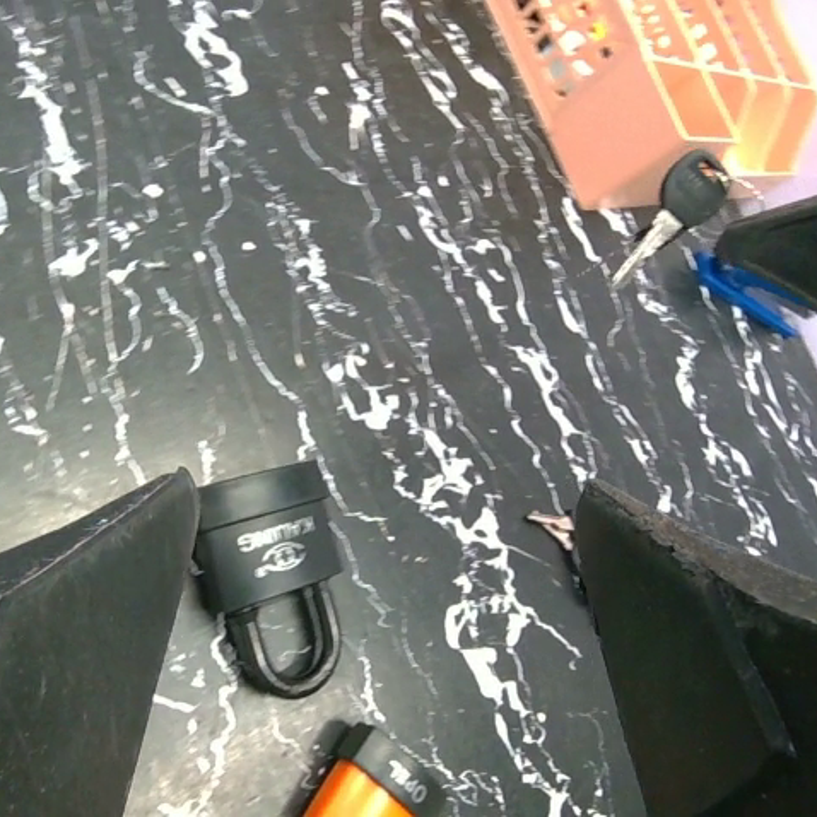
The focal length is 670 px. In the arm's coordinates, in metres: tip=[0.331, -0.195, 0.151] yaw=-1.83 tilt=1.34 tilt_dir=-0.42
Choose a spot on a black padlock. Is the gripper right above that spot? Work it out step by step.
Black padlock: pixel (267, 544)
Spot straight below the gripper: (176, 580)
Error right in the image ≈ 0.025 m
Error up in the image ≈ 0.012 m
Image right, in the arm's axes = (cos(yaw), sin(yaw)) = (cos(-1.83), sin(-1.83)) = (-0.256, -0.967)
Image up, in the arm's axes = (-sin(yaw), cos(yaw)) = (0.967, -0.256)
Move = error right × image right + error up × image up = 0.025 × (-0.256, -0.967) + 0.012 × (0.967, -0.256) = (0.005, -0.027) m
Target = tip + move = (0.331, -0.195) + (0.005, -0.027) = (0.336, -0.222) m
Length of the move = √(0.005² + (-0.027)²) = 0.027 m
Lined up (within 0.02 m)? 0.027 ≥ 0.02, so no
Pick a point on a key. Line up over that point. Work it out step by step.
Key: pixel (696, 185)
Spot straight below the gripper: (176, 580)
Error right in the image ≈ 0.137 m
Error up in the image ≈ 0.147 m
Image right, in the arm's axes = (cos(yaw), sin(yaw)) = (cos(-1.83), sin(-1.83)) = (-0.256, -0.967)
Image up, in the arm's axes = (-sin(yaw), cos(yaw)) = (0.967, -0.256)
Move = error right × image right + error up × image up = 0.137 × (-0.256, -0.967) + 0.147 × (0.967, -0.256) = (0.107, -0.170) m
Target = tip + move = (0.331, -0.195) + (0.107, -0.170) = (0.438, -0.365) m
Length of the move = √(0.107² + (-0.170)²) = 0.201 m
Lined up to begin with (within 0.02 m)? 0.201 ≥ 0.02, so no
